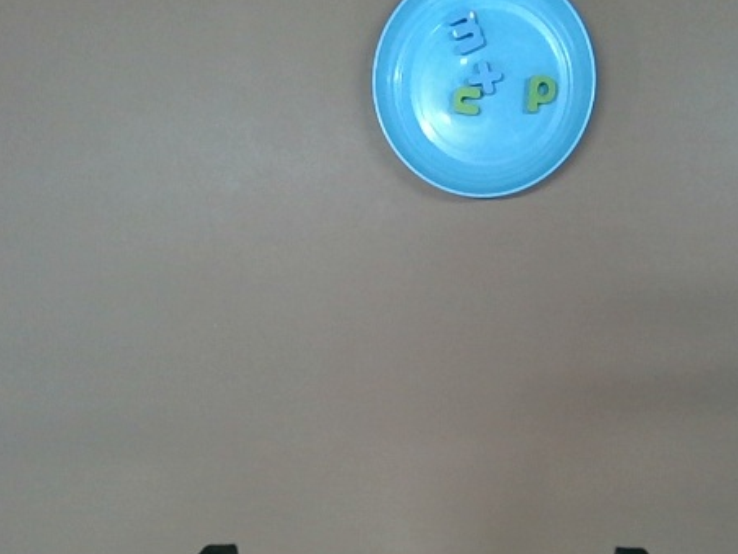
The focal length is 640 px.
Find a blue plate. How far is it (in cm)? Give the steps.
Pixel: (484, 62)
Opposite edges: (373, 80), (595, 80)
Span in pixels = 595 − 373 = 222 px
Physical span ≈ 19.9 cm
Distance = focal length × physical span ÷ span in pixels = 640 × 19.9 ÷ 222 = 57.4 cm
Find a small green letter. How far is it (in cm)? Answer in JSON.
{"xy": [542, 92], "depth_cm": 58.0}
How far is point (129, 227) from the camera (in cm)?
62.4
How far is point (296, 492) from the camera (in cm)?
67.6
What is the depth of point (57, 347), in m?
0.651
